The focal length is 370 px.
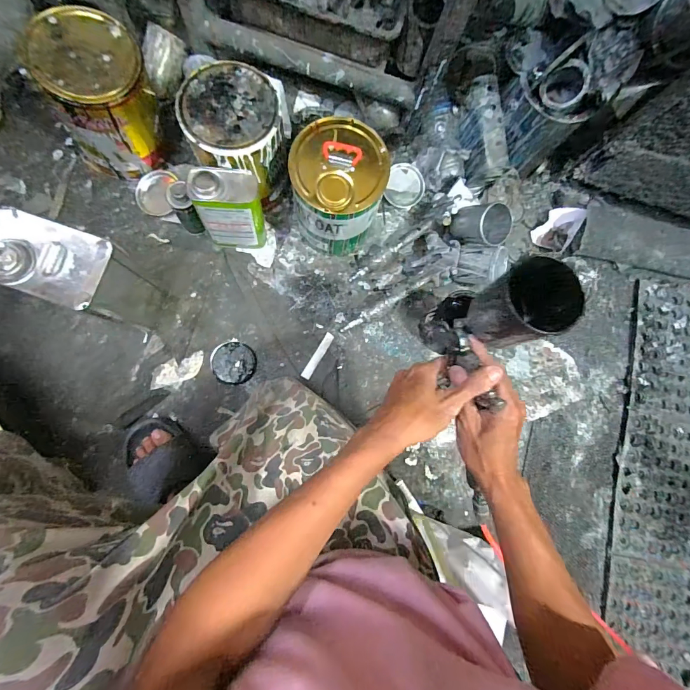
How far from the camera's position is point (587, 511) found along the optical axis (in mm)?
791

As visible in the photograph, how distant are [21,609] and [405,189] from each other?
2.811 ft

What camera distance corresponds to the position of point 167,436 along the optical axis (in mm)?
668

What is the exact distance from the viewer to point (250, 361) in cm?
74.2

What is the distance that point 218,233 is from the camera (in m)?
0.71

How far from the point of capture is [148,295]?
0.70 metres

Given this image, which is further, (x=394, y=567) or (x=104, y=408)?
(x=104, y=408)

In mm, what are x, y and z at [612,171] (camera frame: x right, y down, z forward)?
(556, -362, 775)

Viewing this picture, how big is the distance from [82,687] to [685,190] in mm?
1169

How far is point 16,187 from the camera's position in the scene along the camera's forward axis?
730mm

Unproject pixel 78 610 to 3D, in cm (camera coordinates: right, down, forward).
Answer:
(-20.0, 20.0, 28.0)

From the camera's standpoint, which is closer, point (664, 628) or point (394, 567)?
point (394, 567)

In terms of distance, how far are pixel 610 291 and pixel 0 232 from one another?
1.15 metres

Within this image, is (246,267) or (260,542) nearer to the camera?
(260,542)

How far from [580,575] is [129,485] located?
0.90 meters

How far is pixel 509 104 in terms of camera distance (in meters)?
0.72

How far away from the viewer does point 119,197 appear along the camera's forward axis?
756 mm

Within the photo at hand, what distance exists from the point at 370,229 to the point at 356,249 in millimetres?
58

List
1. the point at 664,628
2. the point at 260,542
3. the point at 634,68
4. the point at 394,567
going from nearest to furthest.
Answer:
the point at 260,542 → the point at 394,567 → the point at 634,68 → the point at 664,628

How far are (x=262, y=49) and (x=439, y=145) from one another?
38.6 centimetres

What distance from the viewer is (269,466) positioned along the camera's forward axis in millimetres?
519

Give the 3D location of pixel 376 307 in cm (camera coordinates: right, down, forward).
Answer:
(6.2, -7.5, 73.8)

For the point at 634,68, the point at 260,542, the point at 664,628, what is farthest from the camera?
the point at 664,628
